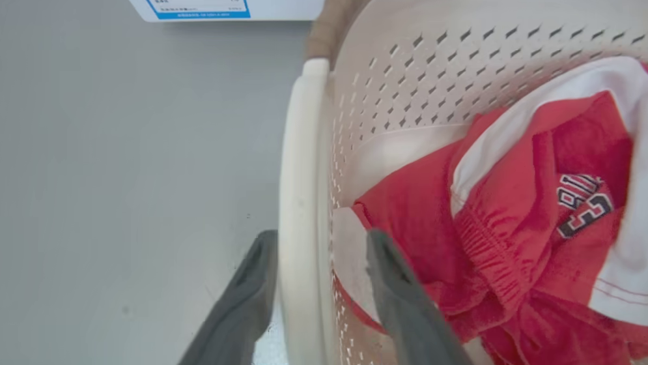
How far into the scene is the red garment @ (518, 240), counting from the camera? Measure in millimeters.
Somewhere near 154 millimeters.
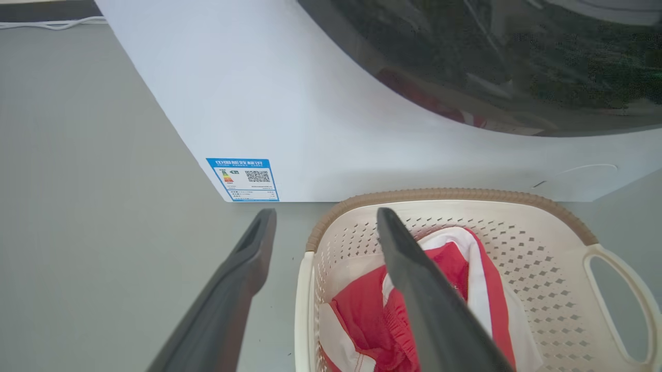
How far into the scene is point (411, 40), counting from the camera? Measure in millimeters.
Somewhere near 136 millimeters.
